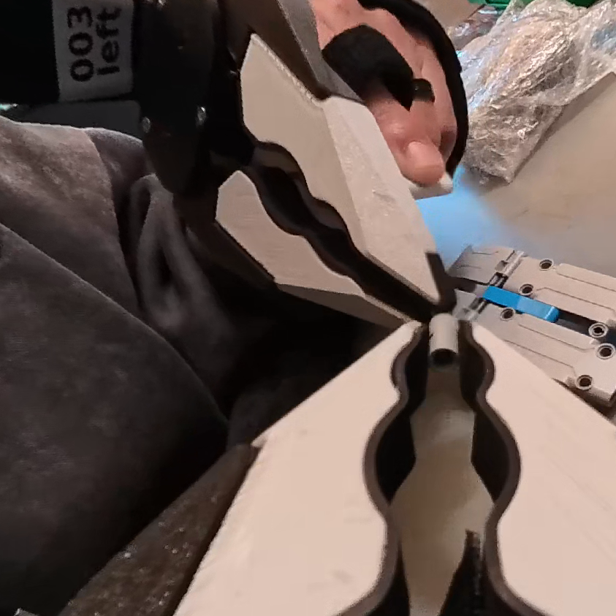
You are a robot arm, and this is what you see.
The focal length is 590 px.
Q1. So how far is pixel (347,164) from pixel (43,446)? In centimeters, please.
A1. My estimate is 20.9cm.

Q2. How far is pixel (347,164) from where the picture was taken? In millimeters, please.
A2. The camera is 167mm from pixel (347,164).

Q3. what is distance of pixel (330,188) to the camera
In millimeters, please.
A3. 172mm.

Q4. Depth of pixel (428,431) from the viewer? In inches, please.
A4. I'd estimate 11.0in.

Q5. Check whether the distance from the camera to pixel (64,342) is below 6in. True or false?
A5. False.

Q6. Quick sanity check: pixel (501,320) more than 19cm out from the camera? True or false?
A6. True.

